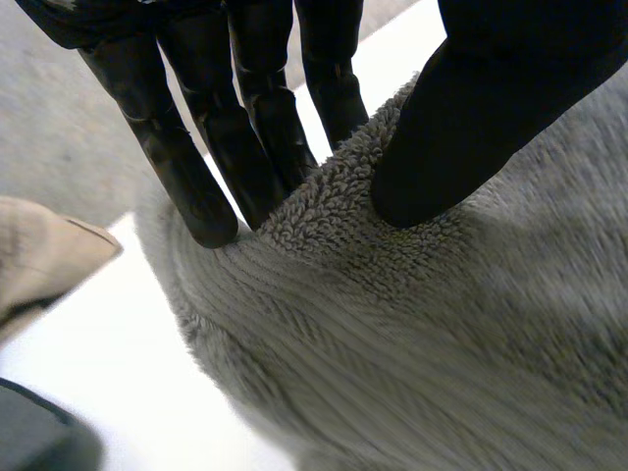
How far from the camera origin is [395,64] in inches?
16.16

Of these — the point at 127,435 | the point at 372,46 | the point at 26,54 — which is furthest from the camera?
the point at 372,46

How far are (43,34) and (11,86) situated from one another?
0.07 metres

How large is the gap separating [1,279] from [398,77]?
42.6 centimetres

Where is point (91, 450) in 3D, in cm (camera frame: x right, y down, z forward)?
(-10.2, 9.7, 17.4)

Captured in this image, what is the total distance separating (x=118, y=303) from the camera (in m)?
0.29

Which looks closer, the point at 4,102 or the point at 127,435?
the point at 127,435

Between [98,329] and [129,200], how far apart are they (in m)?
0.31

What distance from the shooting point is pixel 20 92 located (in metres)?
0.45

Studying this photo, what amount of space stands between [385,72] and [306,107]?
109 mm

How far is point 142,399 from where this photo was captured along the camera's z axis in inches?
7.26

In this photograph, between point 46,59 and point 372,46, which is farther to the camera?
point 372,46

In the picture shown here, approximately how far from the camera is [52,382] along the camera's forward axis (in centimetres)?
24.4

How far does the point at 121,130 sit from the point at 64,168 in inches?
3.39

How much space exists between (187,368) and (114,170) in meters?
0.42

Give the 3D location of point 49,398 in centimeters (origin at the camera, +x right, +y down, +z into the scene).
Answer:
(-16.0, 9.7, 23.0)

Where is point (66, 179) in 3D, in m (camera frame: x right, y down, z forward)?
(-0.323, -0.077, 0.495)

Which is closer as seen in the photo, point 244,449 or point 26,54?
point 244,449

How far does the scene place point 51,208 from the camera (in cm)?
49.6

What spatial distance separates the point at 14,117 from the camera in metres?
0.45

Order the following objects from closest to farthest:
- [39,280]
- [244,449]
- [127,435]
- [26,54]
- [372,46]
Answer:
[244,449] < [127,435] < [39,280] < [26,54] < [372,46]

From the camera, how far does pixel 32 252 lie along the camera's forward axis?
0.37 m

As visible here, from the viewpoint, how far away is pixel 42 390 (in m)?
0.24
